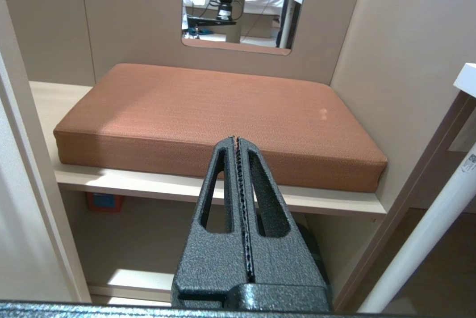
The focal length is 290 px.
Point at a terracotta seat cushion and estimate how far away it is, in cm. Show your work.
Pixel: (215, 116)
Opposite edges: (69, 111), (371, 139)
Apparent size = sqrt((371 - 69)^2 + (139 - 111)^2) = 303 px
Real size ≈ 67.3 cm
Distance = focal length * real size / apparent size = 290 * 67.3 / 303 = 64.4 cm
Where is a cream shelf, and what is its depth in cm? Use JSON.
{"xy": [144, 181], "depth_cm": 59.8}
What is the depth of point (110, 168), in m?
0.62
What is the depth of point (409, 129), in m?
0.54
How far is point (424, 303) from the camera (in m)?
0.90
